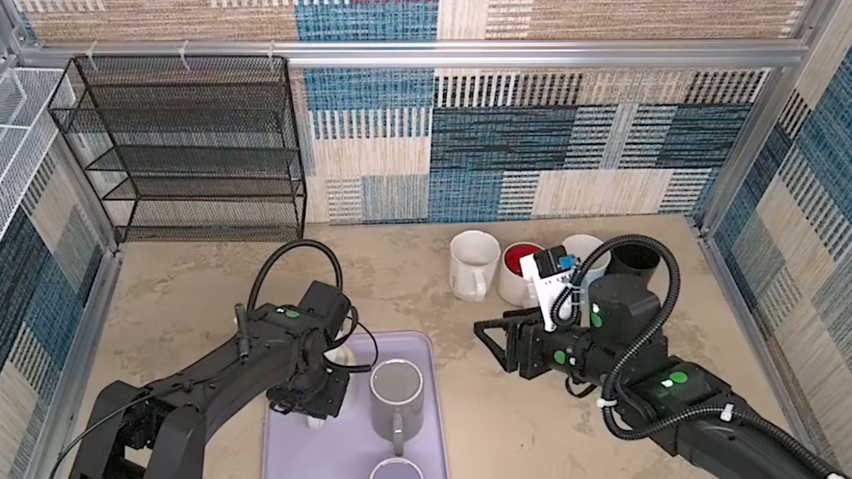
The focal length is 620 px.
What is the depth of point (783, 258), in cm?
105.2
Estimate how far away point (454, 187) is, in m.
1.211
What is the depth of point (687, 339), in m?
1.065
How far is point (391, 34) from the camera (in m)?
0.968
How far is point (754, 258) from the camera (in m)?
1.132
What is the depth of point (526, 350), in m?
0.706
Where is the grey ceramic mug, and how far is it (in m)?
(396, 383), 0.881 m
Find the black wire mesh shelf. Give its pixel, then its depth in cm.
(175, 149), 112.8 cm
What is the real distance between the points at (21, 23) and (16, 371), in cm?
52.4
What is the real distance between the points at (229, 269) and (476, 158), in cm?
50.6
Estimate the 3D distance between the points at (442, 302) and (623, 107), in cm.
46.2
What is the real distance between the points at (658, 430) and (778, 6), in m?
0.743
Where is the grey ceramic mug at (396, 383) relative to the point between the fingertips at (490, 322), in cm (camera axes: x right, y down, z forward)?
-12.0, 9.1, 7.7
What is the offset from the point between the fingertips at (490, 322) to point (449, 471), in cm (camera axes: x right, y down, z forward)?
-4.2, 22.2, 10.3
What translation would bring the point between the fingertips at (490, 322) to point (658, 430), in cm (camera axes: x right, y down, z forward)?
11.7, 8.7, -22.9
